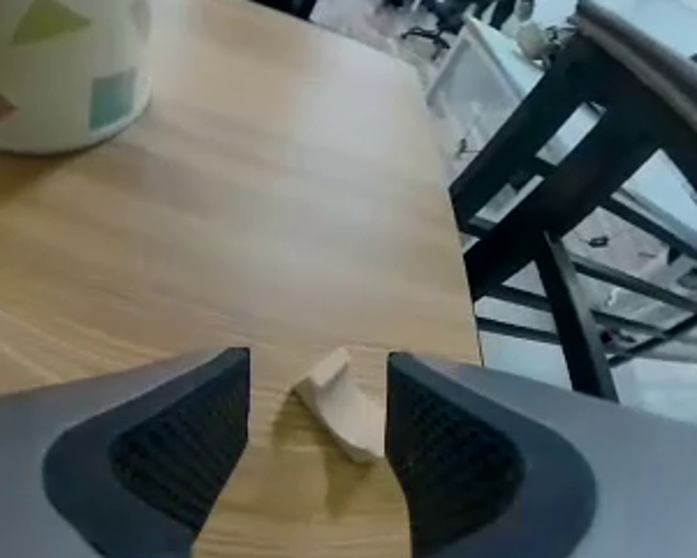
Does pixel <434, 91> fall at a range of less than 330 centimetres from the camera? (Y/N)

Y

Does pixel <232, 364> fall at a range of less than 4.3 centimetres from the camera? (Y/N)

N

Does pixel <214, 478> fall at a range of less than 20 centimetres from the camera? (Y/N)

Y

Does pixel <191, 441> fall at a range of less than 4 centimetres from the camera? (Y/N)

N

